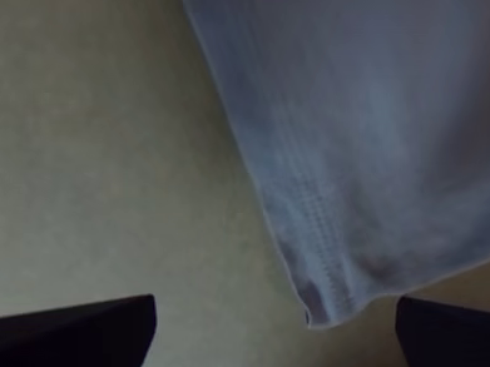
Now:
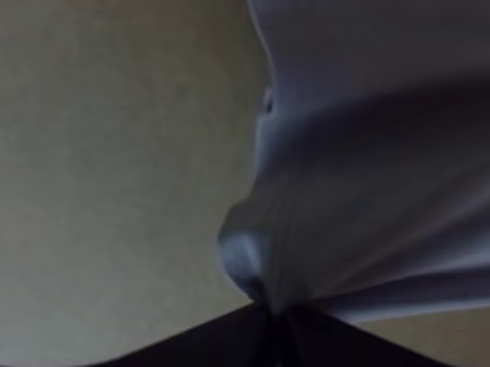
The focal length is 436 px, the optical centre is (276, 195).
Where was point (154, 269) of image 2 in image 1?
[93, 158]
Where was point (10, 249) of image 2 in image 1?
out of view
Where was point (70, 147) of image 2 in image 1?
[2, 57]
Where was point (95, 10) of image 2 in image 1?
out of view
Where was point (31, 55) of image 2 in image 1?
out of view
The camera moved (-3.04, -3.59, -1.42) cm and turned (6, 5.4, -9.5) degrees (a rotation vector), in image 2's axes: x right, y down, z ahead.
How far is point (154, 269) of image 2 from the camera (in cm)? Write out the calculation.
Match in image 1: (93, 158)
Lens distortion: too large to triangulate
Depth by eye ~ 14.8 cm
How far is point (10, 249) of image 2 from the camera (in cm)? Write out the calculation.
Match in image 1: out of view, so can't triangulate
Depth by eye ~ 14.5 cm
